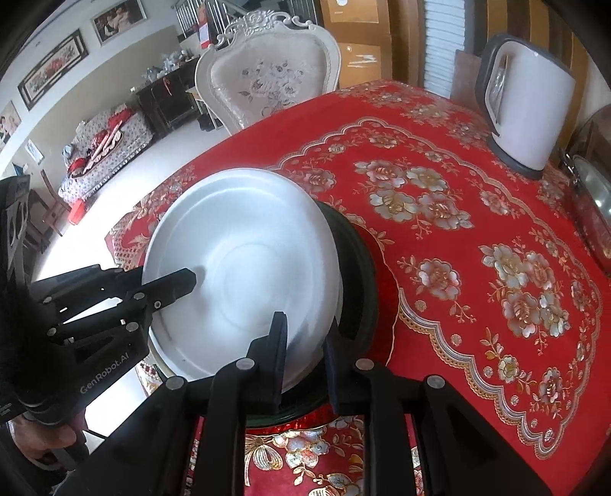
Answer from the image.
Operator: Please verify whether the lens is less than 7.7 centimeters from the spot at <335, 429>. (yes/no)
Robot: no
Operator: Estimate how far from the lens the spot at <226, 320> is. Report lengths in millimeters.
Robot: 157 millimeters from the camera.
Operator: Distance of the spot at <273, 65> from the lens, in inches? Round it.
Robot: Depth: 22 inches.
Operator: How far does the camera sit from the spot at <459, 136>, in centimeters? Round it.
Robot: 33 centimeters.
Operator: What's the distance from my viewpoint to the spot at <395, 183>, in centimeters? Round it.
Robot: It's 28 centimeters away.
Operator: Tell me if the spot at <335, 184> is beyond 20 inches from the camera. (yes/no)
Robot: no
